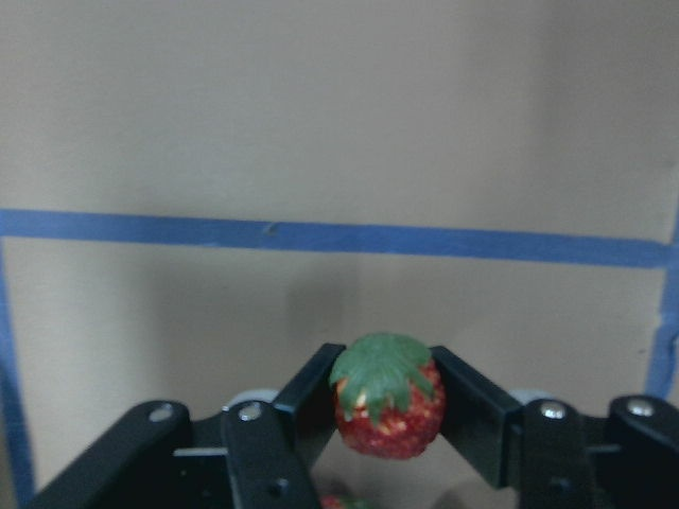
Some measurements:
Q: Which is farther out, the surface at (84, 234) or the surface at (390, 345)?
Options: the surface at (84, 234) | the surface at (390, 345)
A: the surface at (84, 234)
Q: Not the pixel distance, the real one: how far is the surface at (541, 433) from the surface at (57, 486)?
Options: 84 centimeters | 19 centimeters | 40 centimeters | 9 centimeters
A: 9 centimeters
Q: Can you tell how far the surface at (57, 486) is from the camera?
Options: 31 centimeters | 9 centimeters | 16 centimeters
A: 9 centimeters
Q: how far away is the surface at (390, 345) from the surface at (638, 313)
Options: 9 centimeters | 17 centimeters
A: 9 centimeters
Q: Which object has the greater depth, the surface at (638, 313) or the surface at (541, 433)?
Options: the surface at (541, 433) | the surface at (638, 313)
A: the surface at (638, 313)
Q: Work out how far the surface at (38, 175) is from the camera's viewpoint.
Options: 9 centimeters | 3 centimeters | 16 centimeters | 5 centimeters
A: 16 centimeters
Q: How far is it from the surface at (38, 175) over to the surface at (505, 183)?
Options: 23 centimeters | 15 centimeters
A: 15 centimeters
